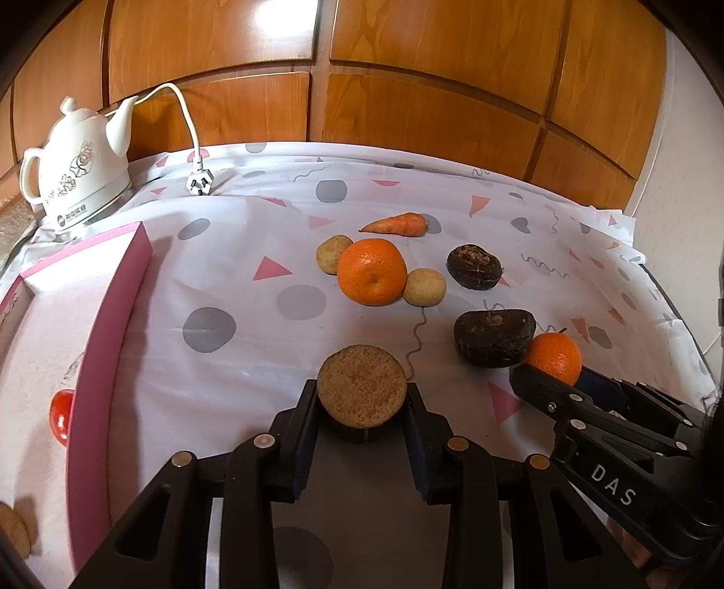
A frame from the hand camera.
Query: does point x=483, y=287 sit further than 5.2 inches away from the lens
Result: yes
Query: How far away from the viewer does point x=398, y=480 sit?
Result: approx. 3.9 inches
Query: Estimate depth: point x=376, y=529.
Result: approx. 3.3 inches
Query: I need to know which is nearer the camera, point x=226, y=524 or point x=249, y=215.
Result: point x=226, y=524
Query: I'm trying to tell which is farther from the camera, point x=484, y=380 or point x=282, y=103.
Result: point x=282, y=103
